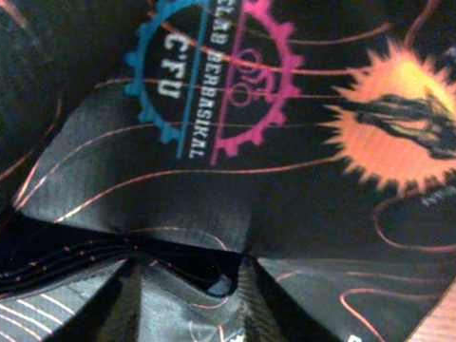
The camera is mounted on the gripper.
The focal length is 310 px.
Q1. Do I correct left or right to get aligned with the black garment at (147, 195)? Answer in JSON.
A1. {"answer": "left"}

